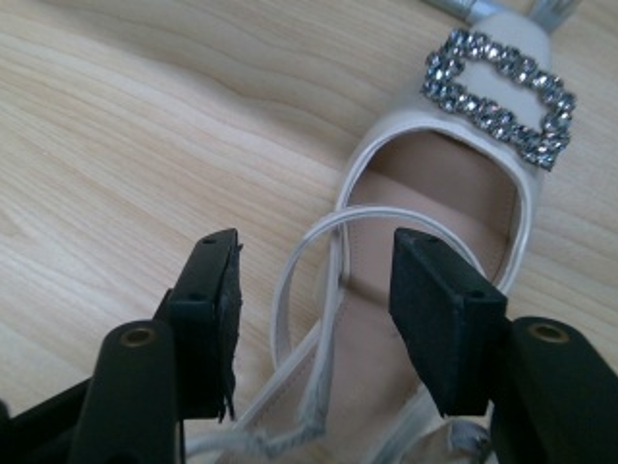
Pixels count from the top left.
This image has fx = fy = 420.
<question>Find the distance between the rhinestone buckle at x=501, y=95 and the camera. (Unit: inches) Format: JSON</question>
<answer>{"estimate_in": 6.0}</answer>
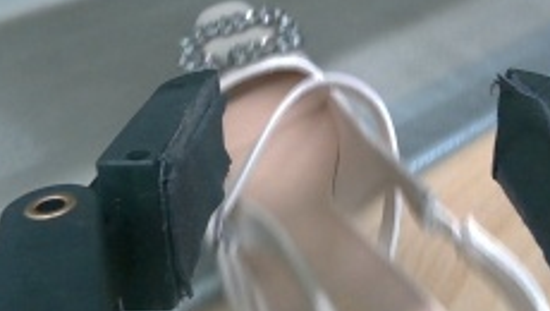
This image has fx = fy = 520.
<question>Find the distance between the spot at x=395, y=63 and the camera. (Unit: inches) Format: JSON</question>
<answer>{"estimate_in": 11.5}</answer>
